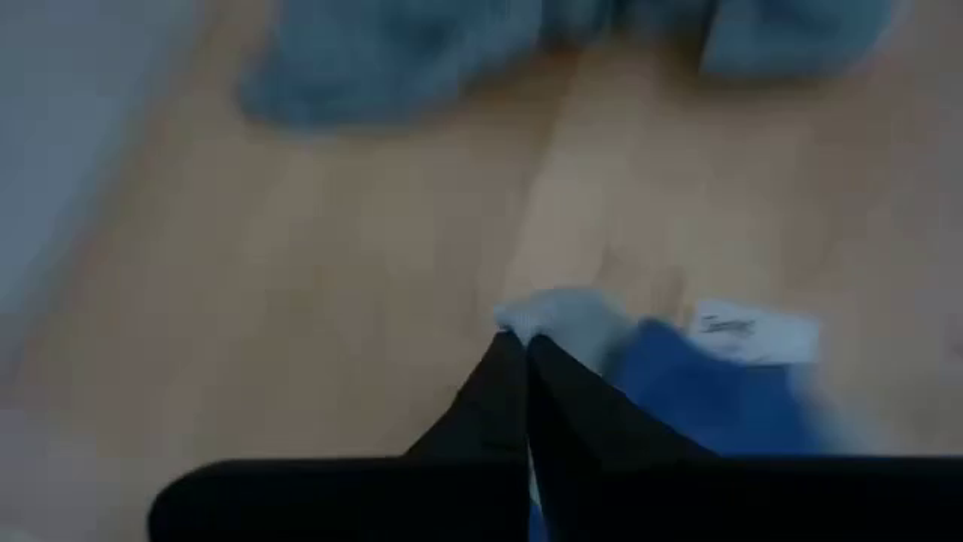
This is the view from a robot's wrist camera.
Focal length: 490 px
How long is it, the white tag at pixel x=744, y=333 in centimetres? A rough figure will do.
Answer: 6
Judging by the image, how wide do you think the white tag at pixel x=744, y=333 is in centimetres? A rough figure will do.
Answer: 3
